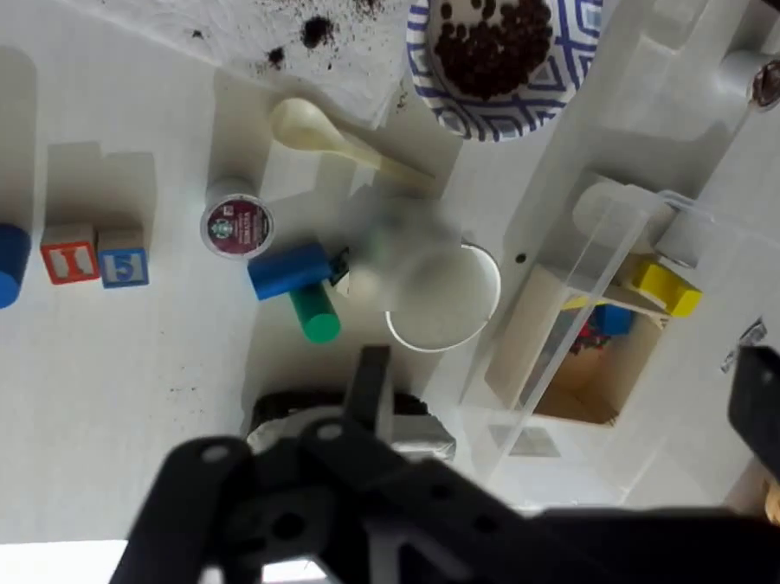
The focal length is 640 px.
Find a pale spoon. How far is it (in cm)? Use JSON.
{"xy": [314, 131], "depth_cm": 45.7}
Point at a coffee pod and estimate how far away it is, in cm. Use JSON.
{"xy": [236, 227], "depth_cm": 43.5}
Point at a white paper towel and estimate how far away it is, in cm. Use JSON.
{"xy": [167, 20], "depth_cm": 39.6}
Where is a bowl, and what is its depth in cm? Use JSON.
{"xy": [574, 54], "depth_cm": 47.5}
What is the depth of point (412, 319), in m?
0.457
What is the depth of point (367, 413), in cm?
12.1
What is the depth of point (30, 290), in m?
0.451
